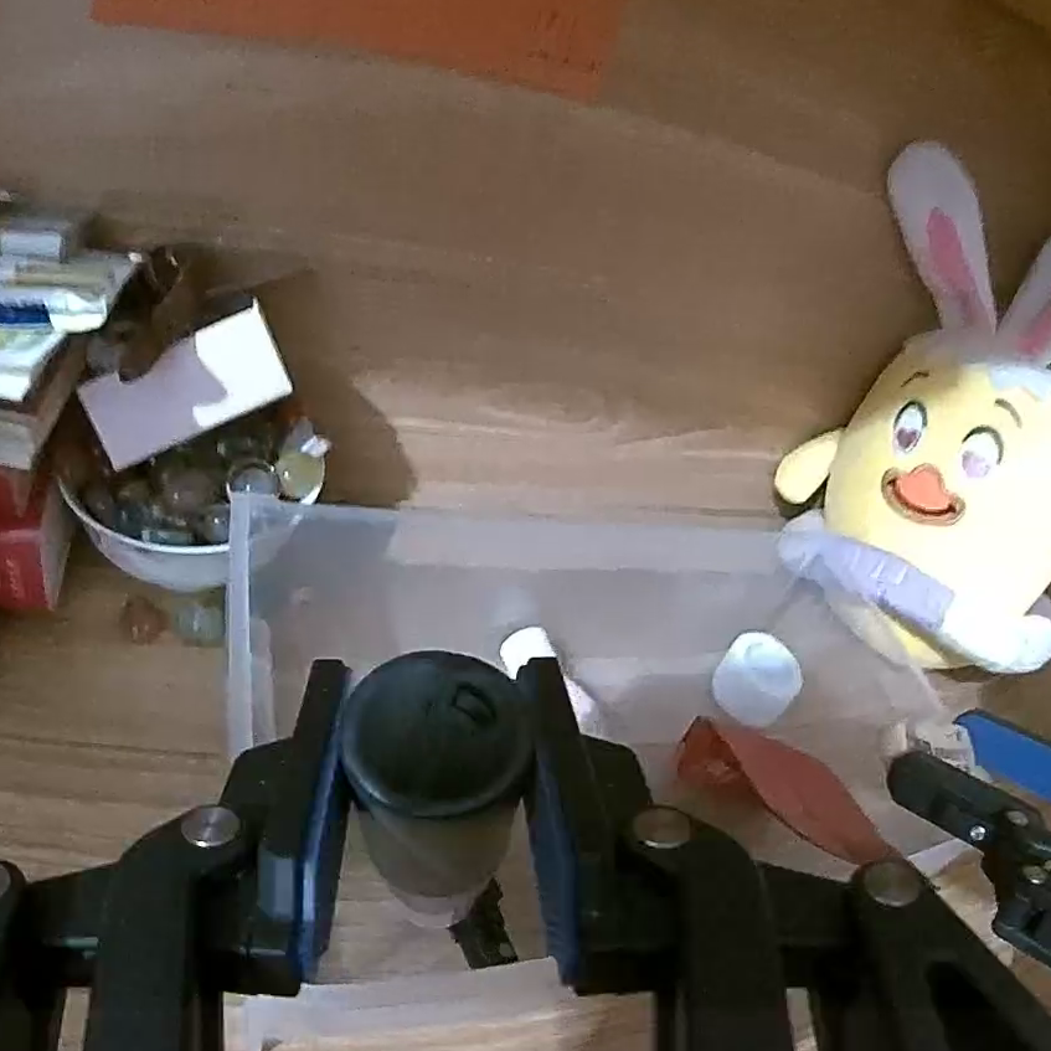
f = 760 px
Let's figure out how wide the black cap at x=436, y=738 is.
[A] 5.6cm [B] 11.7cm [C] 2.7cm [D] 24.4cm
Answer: [C] 2.7cm
